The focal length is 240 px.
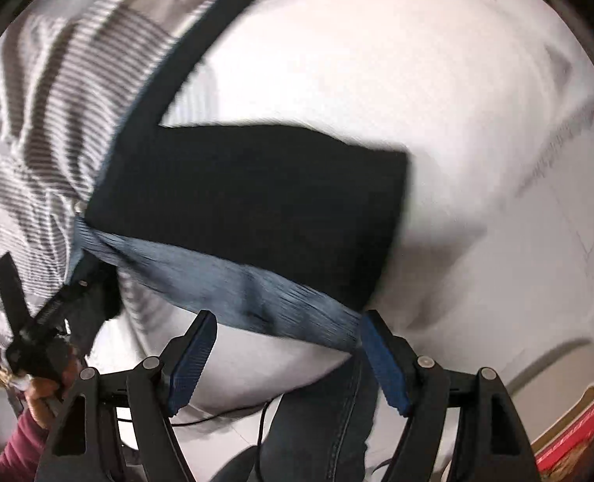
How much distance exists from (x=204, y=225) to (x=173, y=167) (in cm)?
7.4

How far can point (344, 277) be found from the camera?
165 mm

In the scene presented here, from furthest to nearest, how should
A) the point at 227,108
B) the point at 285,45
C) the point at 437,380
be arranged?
the point at 227,108, the point at 285,45, the point at 437,380

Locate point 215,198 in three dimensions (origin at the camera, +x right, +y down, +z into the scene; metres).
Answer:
(-0.066, -0.035, 0.185)

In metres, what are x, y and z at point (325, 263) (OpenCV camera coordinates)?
(0.020, 0.015, 0.164)

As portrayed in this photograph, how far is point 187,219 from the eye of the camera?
19.1 centimetres

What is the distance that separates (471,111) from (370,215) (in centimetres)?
12.9

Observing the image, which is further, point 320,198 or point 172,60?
point 172,60

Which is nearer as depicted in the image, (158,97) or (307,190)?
(307,190)

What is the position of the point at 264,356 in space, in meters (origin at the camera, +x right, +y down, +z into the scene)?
(-0.028, 0.102, 0.193)

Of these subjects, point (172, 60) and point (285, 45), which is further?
point (172, 60)

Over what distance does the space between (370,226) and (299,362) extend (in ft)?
0.423

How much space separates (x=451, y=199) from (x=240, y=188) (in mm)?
163

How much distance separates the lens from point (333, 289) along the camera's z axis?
165 mm

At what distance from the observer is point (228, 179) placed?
18.3 centimetres

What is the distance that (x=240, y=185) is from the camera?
7.08 inches

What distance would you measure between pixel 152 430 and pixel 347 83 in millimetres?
228

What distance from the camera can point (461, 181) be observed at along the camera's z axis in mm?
146

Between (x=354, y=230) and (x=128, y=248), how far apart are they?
0.201 metres

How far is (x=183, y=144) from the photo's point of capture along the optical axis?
7.84 inches

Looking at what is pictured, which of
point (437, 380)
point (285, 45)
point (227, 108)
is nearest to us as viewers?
point (437, 380)

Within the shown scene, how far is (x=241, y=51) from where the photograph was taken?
160 millimetres

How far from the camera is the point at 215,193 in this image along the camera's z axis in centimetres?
18.5
